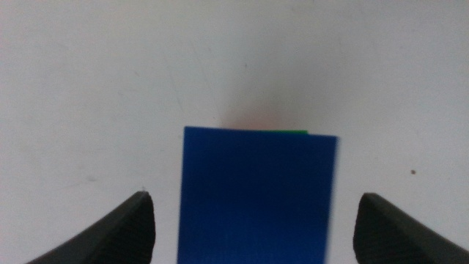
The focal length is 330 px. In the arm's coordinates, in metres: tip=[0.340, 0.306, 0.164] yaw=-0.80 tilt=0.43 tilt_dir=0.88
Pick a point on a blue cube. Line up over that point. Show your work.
Blue cube: at (256, 194)
Where the gripper would land: (252, 204)
Error right in the image ≈ 0.001 m
Error up in the image ≈ 0.004 m
Image right, in the arm's axes = (cos(yaw), sin(yaw)) = (cos(-0.80), sin(-0.80)) = (0.697, -0.717)
Image up, in the arm's axes = (-sin(yaw), cos(yaw)) = (0.717, 0.697)
Move = error right × image right + error up × image up = 0.001 × (0.697, -0.717) + 0.004 × (0.717, 0.697) = (0.004, 0.002) m
Goal = tip + move = (0.340, 0.306) + (0.004, 0.002) = (0.344, 0.308) m
Length of the move = √(0.004² + 0.002²) = 0.004 m
Lined up before the move (within 0.02 m)? 0.004 < 0.02, so yes
